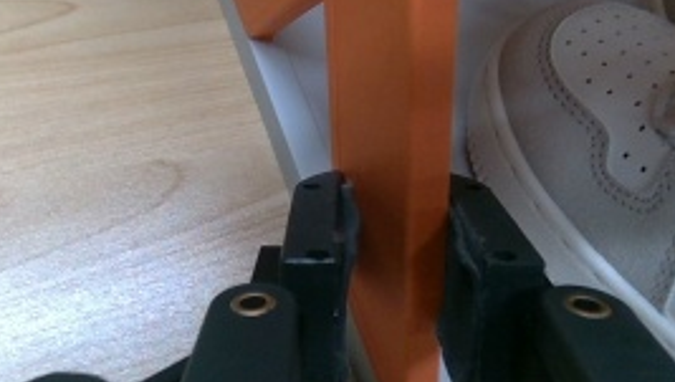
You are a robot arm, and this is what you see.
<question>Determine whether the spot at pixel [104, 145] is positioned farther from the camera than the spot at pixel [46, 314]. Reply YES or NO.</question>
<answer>YES</answer>
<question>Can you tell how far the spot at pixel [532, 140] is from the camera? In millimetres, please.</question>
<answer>Along the camera's viewing axis, the spot at pixel [532, 140] is 130 millimetres out.</answer>
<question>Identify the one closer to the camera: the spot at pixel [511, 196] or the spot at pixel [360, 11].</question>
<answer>Looking at the spot at pixel [511, 196] and the spot at pixel [360, 11], what sits nearer the lens is the spot at pixel [360, 11].</answer>
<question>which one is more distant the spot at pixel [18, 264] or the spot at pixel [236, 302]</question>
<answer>Looking at the spot at pixel [18, 264] and the spot at pixel [236, 302], the one further back is the spot at pixel [18, 264].</answer>
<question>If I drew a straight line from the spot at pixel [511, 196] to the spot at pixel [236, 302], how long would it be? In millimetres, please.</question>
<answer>Measured point to point, the spot at pixel [511, 196] and the spot at pixel [236, 302] are 82 millimetres apart.</answer>
